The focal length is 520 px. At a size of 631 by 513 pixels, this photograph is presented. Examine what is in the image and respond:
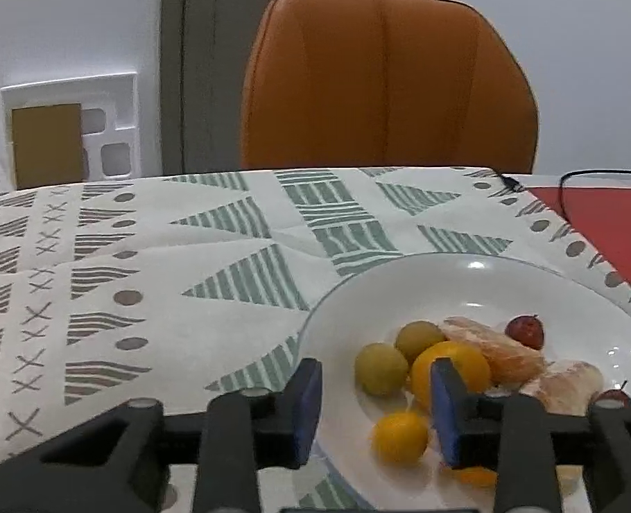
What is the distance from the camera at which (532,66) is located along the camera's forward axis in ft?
3.795

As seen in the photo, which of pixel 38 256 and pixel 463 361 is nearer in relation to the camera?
pixel 463 361

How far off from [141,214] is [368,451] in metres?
0.269

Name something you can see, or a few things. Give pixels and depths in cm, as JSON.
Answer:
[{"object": "orange chair", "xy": [387, 83], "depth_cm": 73.7}, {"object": "small orange", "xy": [400, 436], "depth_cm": 21.7}]

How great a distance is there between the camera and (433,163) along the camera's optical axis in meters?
0.789

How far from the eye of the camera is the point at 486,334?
26.2cm

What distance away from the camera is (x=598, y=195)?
51.7 cm

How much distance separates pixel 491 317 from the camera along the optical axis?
0.298 metres

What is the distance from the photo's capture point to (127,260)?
34.3cm

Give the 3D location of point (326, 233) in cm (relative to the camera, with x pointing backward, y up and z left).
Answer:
(-38.5, 1.7, -0.8)

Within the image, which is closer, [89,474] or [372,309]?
[89,474]

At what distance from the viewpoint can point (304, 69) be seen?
0.646 m

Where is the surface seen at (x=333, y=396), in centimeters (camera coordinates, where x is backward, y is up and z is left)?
(-22.8, -6.4, -0.8)

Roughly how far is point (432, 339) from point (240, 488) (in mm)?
206

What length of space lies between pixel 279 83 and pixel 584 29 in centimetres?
77.4

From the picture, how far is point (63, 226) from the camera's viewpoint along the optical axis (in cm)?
37.6

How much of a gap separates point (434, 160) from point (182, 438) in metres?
0.750
